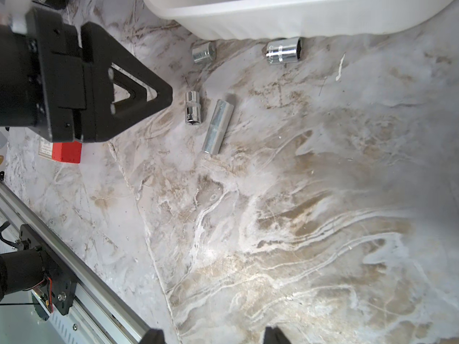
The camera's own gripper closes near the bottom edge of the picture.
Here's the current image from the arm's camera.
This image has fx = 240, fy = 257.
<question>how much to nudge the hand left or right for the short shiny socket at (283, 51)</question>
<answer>Right by 5.5 centimetres</answer>
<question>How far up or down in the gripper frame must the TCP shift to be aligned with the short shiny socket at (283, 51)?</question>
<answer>Up by 10.2 centimetres</answer>
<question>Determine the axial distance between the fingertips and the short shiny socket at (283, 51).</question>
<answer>16.9 centimetres</answer>
